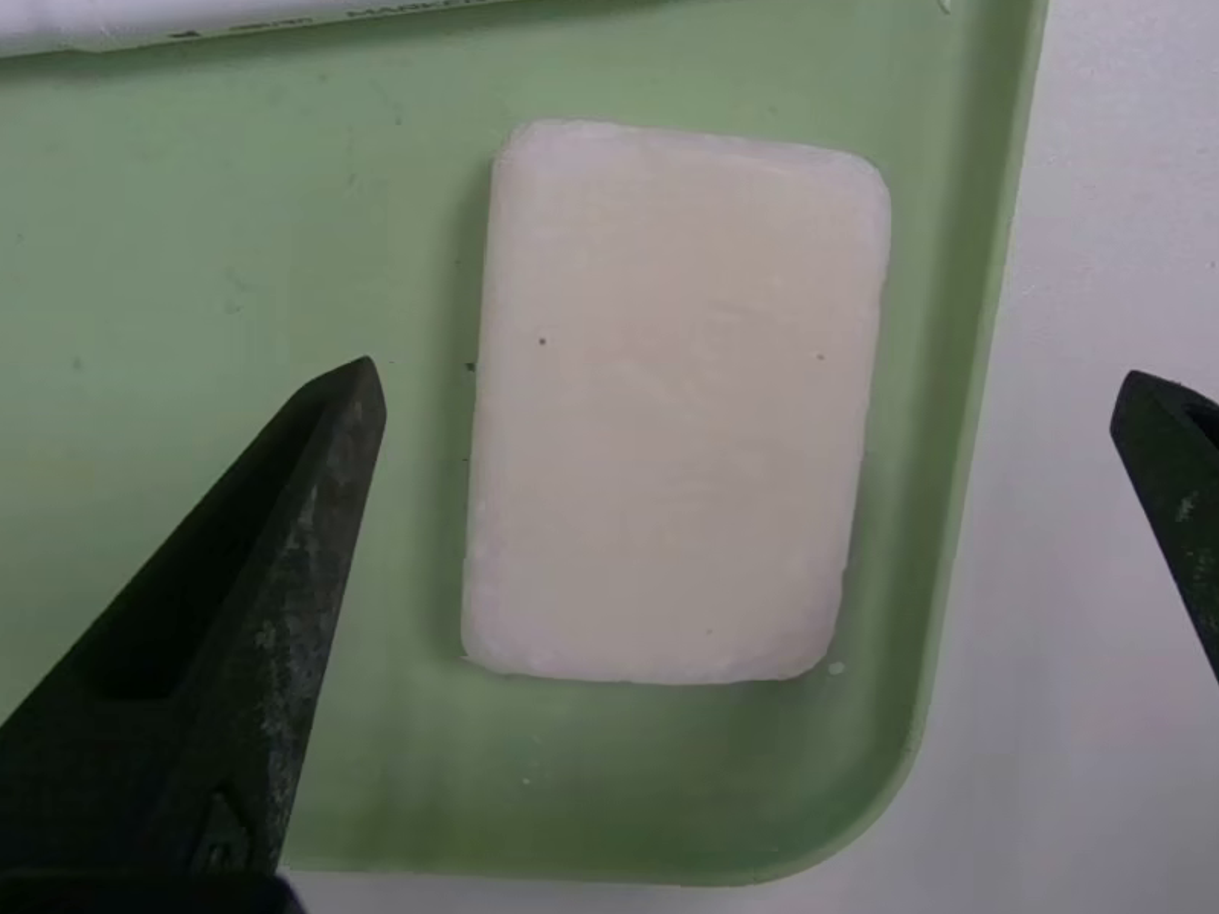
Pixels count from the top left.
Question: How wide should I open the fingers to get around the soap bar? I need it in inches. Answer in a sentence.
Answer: From the image, the width of the soap bar is estimated at 2.3 inches.

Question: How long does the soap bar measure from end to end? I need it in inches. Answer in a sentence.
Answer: The estimated length of the soap bar is 3.3 inches.

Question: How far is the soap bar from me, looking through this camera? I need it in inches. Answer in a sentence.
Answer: The z-distance from the camera to the soap bar is 5.8 inches.

